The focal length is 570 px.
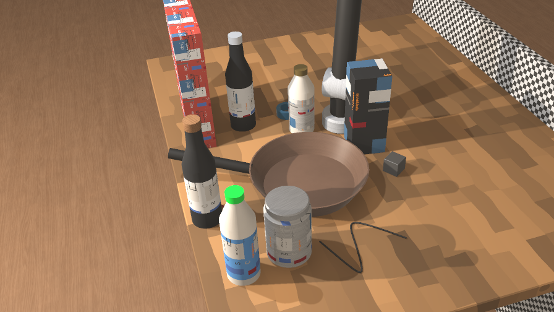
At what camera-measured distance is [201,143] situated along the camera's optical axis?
0.981 metres

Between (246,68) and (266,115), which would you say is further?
(266,115)

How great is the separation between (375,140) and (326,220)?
0.761 feet

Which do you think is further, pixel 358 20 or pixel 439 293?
pixel 358 20

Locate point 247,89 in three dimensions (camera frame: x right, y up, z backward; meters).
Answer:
(-0.066, 0.147, -1.256)

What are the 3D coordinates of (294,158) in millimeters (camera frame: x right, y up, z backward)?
(37, -6, -1228)

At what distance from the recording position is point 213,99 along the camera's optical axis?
56.44 inches

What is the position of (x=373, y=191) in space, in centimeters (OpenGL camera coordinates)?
(19.4, -7.1, -114.2)

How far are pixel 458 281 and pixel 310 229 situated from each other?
0.867ft

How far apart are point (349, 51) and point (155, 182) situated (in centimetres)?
121.8

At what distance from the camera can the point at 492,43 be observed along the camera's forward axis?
1.421 meters

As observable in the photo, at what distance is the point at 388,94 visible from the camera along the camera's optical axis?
45.08 inches

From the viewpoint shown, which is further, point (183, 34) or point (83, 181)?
point (83, 181)

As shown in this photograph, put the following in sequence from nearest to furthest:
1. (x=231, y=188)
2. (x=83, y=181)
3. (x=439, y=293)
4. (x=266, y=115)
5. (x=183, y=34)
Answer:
(x=231, y=188) < (x=439, y=293) < (x=183, y=34) < (x=266, y=115) < (x=83, y=181)

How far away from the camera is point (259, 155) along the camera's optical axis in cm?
118.6

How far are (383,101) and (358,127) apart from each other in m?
0.074

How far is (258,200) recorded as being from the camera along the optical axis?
113.4 cm

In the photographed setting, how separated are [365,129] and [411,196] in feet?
0.561

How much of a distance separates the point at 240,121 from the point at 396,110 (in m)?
0.375

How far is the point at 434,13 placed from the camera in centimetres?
166.0

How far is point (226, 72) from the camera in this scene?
4.083ft

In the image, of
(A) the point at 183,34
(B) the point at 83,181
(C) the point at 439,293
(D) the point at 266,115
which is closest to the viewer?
(C) the point at 439,293

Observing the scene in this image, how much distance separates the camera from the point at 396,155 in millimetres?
1175
